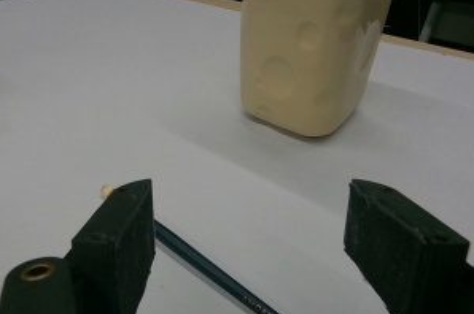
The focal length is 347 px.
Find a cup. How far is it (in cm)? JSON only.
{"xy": [309, 59], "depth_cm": 21.2}
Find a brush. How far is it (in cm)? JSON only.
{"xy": [234, 287], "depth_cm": 16.5}
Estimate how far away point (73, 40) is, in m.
0.419
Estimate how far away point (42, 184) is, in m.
0.228
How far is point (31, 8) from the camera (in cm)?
51.5
